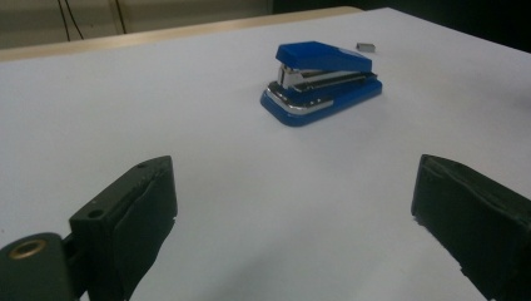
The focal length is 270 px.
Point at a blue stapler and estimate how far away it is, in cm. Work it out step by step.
Position in the image: (327, 79)
Opposite edges: (261, 99), (361, 56)
Span in the image = √((361 − 261)² + (99 − 56)²) = 109 px
Actual span ≈ 10.6 cm
Depth = focal length × actual span ÷ span in the image = 270 × 10.6 ÷ 109 = 26.3 cm
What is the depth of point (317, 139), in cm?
22.8
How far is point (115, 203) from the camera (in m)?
0.06
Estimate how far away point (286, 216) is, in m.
0.17
